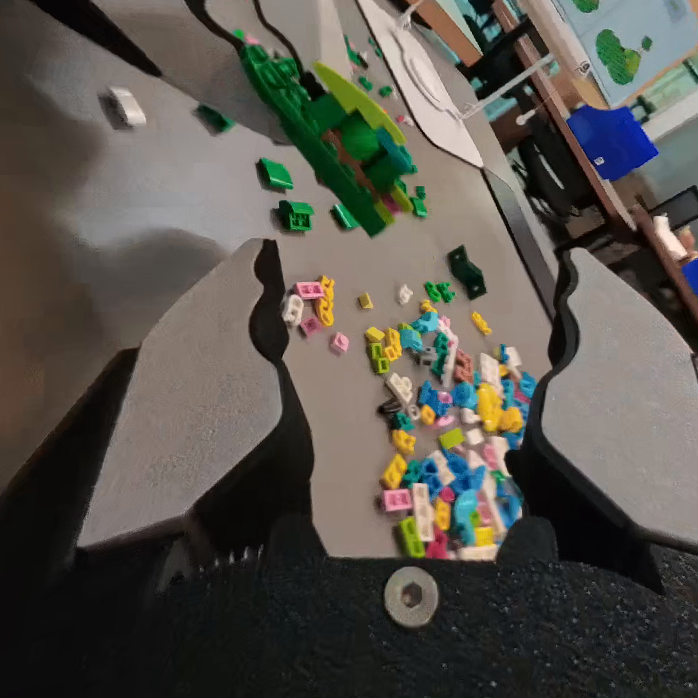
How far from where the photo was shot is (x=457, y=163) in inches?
19.95

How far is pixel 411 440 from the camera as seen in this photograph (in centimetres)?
23.8

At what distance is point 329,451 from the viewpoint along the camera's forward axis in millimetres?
206

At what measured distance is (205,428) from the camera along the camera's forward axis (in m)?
0.079

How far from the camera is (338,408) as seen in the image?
0.219 m

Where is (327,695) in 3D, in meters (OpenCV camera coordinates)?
(-0.001, 0.031, 0.049)

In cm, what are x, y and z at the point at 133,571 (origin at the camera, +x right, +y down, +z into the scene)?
(-2.4, 2.5, 6.4)

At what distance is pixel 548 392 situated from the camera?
0.252 feet

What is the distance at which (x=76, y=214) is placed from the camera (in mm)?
168

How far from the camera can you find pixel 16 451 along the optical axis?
136 millimetres

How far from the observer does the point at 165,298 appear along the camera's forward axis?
0.590 ft

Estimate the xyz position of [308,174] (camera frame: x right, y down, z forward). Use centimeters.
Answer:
(-2.3, -11.0, 27.7)

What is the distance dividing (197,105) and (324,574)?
0.787ft
